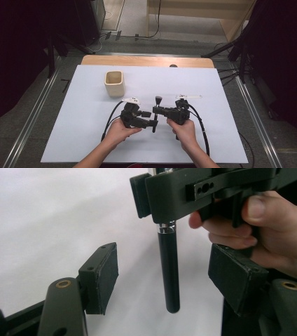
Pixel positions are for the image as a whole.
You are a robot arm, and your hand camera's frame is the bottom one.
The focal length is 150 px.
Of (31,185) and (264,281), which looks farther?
(31,185)

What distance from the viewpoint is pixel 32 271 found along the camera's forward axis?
0.417 ft

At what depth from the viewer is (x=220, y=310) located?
0.23m

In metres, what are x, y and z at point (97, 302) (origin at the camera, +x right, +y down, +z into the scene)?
(-0.025, 0.024, 0.074)

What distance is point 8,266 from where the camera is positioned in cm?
12.0

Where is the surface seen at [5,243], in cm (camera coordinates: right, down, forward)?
(-12.0, -0.7, 12.6)

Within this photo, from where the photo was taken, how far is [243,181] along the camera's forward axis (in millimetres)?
89

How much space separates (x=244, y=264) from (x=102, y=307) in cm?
7.5

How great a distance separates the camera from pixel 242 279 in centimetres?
7.3

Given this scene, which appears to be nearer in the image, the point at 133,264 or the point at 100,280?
the point at 100,280

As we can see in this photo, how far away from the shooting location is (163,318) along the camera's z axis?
0.17 meters

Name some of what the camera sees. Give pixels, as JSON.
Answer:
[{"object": "black handle", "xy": [169, 273]}]

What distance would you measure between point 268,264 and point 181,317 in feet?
0.38

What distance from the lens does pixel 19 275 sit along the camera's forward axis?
4.75 inches

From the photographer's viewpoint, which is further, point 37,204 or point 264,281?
point 37,204

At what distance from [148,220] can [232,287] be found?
18.5 cm

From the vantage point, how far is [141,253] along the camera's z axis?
0.20 meters

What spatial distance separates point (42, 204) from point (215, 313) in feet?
0.86
